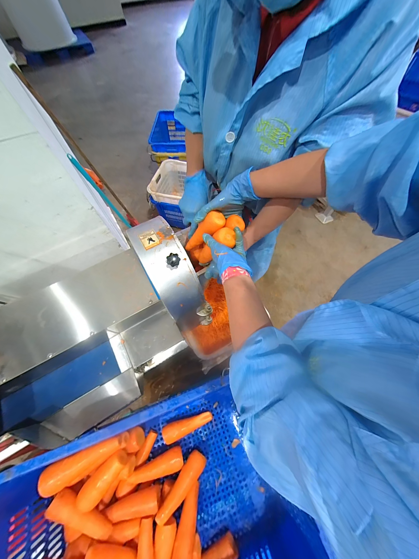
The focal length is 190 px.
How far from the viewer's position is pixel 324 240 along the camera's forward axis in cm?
170.2

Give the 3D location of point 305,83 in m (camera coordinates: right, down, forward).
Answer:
(0.163, -0.331, 0.314)

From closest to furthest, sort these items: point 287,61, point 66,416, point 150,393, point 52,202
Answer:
1. point 287,61
2. point 66,416
3. point 52,202
4. point 150,393

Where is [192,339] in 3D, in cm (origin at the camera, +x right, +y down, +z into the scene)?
(-8.9, 31.0, 95.7)

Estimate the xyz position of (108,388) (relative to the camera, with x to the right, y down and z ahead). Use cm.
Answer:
(-30.9, 33.4, 56.7)

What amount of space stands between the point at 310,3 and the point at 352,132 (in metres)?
0.180

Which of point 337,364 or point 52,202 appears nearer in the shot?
point 337,364

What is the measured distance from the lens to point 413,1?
0.235 metres

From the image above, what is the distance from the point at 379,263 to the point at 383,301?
0.450ft

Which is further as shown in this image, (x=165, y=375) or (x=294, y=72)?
(x=165, y=375)

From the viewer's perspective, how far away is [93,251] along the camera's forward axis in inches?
37.27

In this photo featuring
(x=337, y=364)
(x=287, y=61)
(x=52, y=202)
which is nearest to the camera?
(x=337, y=364)

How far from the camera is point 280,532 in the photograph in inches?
18.61

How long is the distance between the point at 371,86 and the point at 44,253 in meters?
1.187

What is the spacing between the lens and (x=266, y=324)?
0.294 metres

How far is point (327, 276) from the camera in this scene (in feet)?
4.968

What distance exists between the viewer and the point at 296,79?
0.317 m

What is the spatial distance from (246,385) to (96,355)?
0.567 metres

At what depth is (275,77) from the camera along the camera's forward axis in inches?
11.80

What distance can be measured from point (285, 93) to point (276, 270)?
1295 mm

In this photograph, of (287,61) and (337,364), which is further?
(287,61)

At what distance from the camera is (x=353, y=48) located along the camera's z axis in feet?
0.860

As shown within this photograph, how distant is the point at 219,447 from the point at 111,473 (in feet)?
0.984
